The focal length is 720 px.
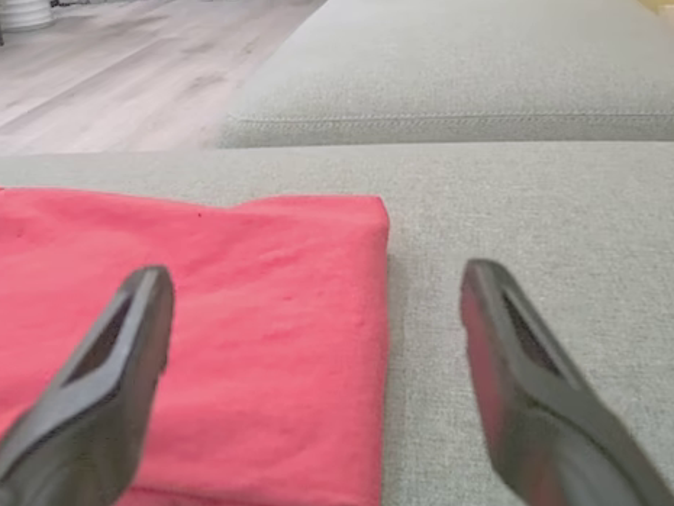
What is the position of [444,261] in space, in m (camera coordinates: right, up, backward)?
(0.050, -0.004, -0.336)

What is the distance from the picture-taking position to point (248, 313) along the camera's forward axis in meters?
0.264

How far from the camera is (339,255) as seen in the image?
284mm

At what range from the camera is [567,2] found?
39.15 inches

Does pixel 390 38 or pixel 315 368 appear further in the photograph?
pixel 390 38

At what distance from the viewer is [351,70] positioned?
0.777 metres

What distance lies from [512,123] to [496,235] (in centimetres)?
35.9

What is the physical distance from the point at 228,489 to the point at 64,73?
100.12 inches

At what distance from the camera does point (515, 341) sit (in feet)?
0.298

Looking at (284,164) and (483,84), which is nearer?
(284,164)

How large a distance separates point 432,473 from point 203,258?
124 millimetres

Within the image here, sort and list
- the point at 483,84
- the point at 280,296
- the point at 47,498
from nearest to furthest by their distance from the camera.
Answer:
the point at 47,498
the point at 280,296
the point at 483,84

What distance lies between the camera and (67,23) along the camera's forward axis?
346.6 centimetres

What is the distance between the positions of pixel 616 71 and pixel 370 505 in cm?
62.7

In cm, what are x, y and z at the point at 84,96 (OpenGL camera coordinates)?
(-79.2, 49.3, -218.9)

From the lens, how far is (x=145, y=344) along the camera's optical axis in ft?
0.301

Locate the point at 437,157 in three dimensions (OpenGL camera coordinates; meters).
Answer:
(0.067, 0.065, -0.480)

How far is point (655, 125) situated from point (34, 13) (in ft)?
11.017

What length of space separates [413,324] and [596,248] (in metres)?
0.105

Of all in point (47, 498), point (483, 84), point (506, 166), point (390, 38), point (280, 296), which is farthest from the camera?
point (390, 38)

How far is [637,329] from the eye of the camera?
28.7 centimetres

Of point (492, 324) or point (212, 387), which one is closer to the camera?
point (492, 324)

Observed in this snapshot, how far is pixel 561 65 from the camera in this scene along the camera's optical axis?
0.734 m
